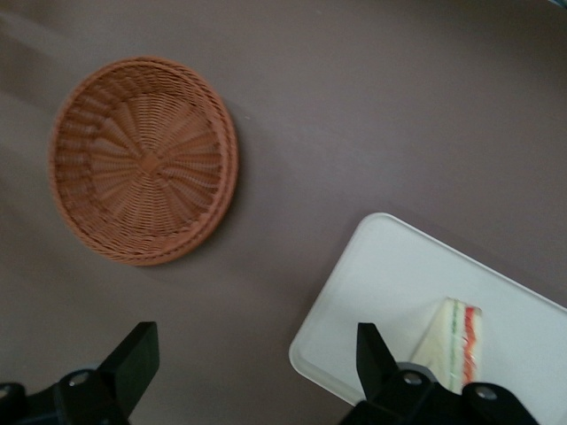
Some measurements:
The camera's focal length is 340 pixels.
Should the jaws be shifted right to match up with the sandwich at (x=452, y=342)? Yes
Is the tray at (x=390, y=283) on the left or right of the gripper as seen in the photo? Right
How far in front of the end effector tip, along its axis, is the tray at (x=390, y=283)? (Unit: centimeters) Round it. 31 centimeters
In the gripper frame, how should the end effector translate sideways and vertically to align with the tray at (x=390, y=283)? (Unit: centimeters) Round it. 16 centimeters right, 10 centimeters down
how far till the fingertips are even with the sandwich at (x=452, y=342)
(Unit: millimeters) 270 millimeters
